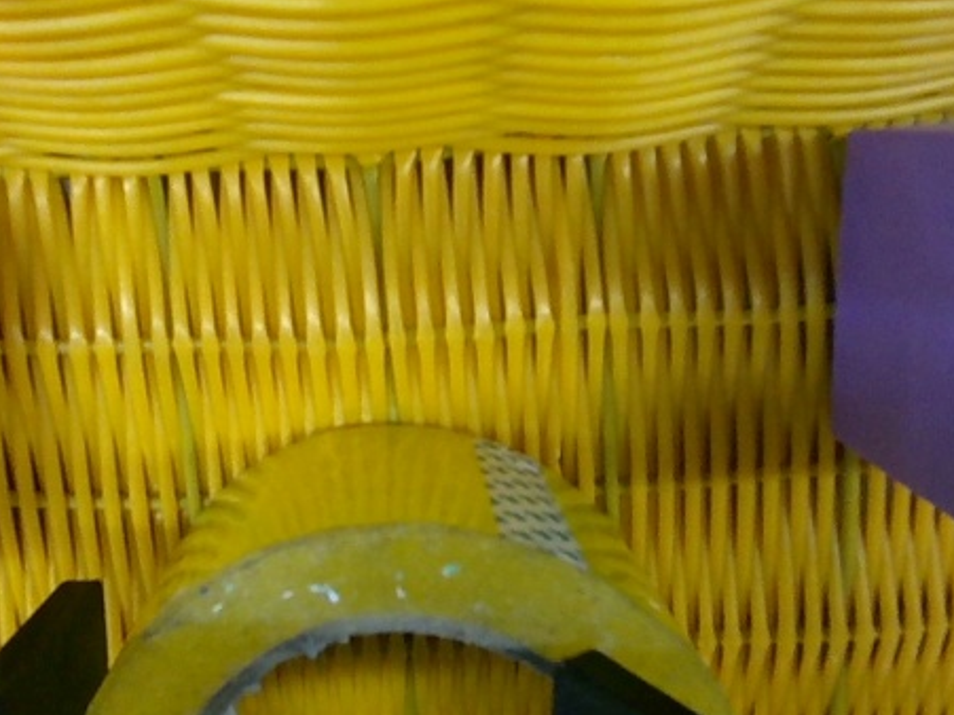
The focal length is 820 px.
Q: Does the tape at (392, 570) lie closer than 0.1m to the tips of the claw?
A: Yes
